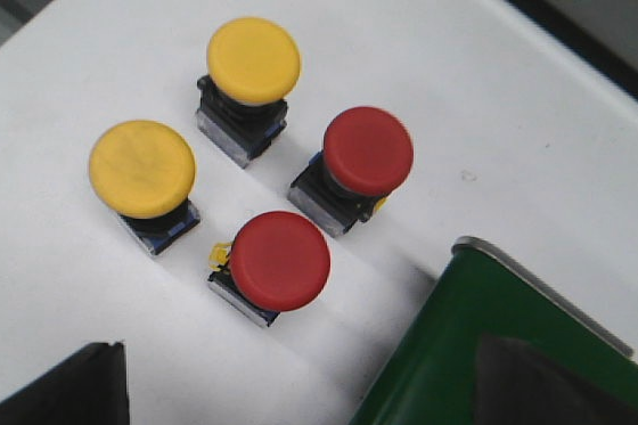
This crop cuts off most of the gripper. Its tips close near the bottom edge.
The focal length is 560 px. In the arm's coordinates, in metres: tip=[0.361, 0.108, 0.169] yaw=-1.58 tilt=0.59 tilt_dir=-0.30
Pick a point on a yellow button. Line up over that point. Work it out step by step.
Yellow button: pixel (141, 160)
Going straight down, the gripper lands at: (225, 384)
Offset right in the picture: about -0.043 m
Offset up in the picture: about 0.082 m
Picture right, in the arm's axes = (cos(yaw), sin(yaw)) = (cos(-1.58), sin(-1.58)) = (-0.009, -1.000)
Picture up, in the arm's axes = (-sin(yaw), cos(yaw)) = (1.000, -0.009)
Move = offset right * picture right + offset up * picture up = -0.043 * (-0.009, -1.000) + 0.082 * (1.000, -0.009) = (0.082, 0.042) m
Target = tip + move = (0.361, 0.108) + (0.082, 0.042) = (0.443, 0.150) m
Length of the move = sqrt(0.082^2 + 0.042^2) = 0.092 m
Lined up to begin with (within 0.02 m)? 0.092 >= 0.02, so no
